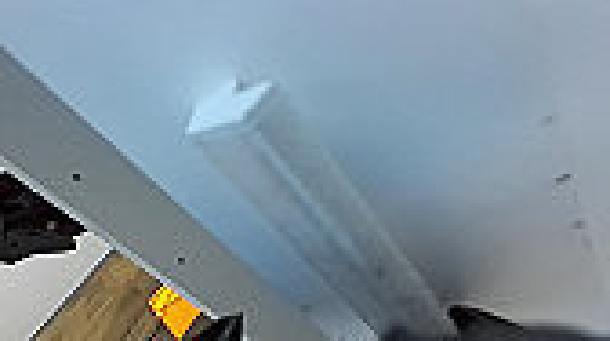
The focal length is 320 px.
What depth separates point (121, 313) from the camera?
2155mm
